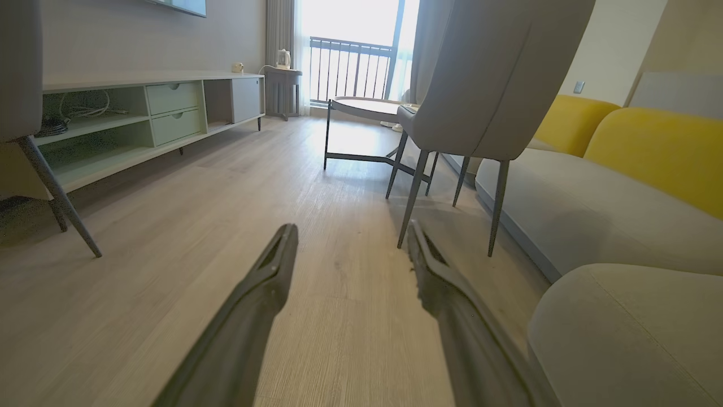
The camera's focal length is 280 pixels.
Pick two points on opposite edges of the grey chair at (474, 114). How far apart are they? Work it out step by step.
Actual span ≈ 40.2 cm
Edge pixels: (426, 94), (531, 138)
Span in pixels = sqrt((531 - 426)^2 + (138 - 94)^2) = 114 px
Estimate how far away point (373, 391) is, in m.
0.613
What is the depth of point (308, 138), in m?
2.706
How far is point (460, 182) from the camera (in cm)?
153.5
